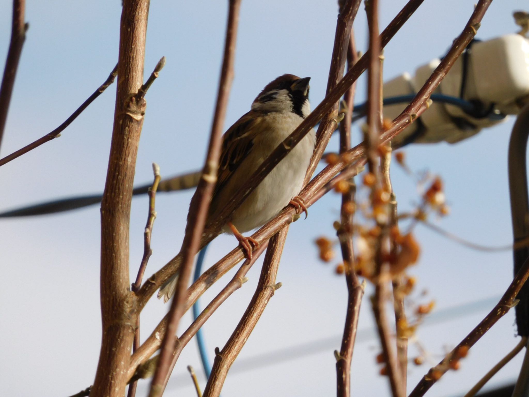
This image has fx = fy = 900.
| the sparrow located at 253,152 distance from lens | 45 cm |
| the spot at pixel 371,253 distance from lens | 19 cm |
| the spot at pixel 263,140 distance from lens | 45 cm |
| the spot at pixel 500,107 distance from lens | 52 cm |
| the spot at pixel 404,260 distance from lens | 19 cm |
